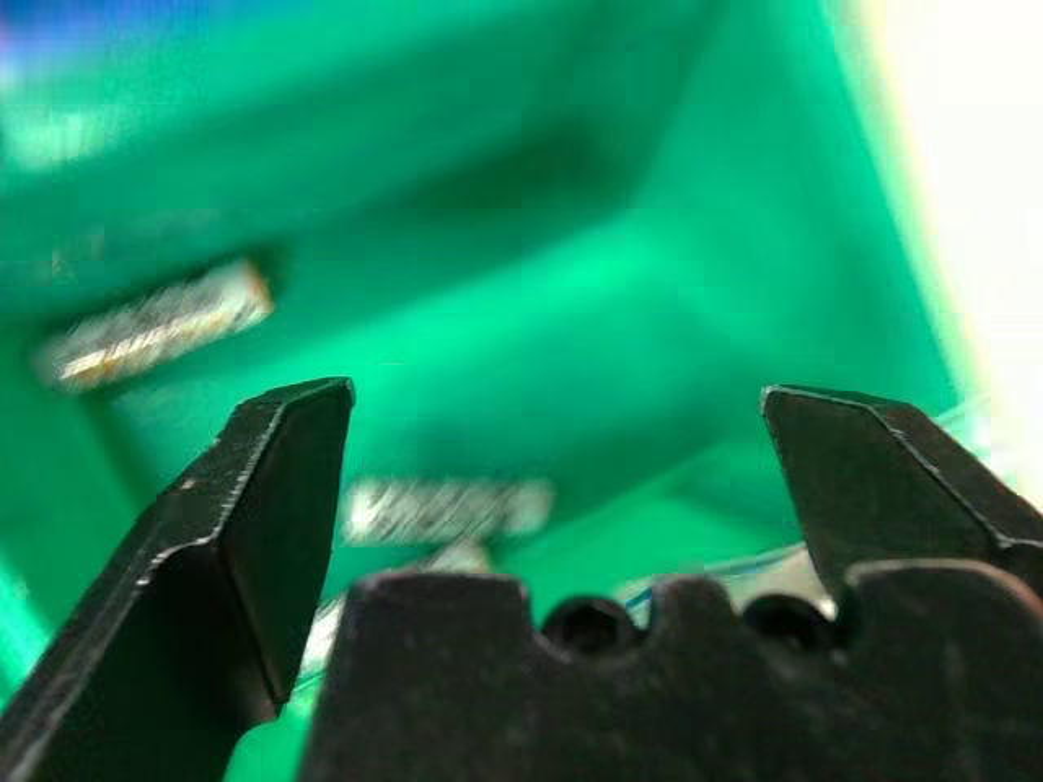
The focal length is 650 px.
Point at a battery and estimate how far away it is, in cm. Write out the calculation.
Pixel: (110, 346)
Endpoints: (141, 299), (164, 360)
Apparent size = √((164 - 141)² + (360 - 299)²) = 65 px
True size ≈ 1.4 cm
Distance = focal length × true size / apparent size = 650 × 1.4 / 65 = 14.0 cm
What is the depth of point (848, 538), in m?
0.080
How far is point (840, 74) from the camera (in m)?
0.103
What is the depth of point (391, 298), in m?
0.155
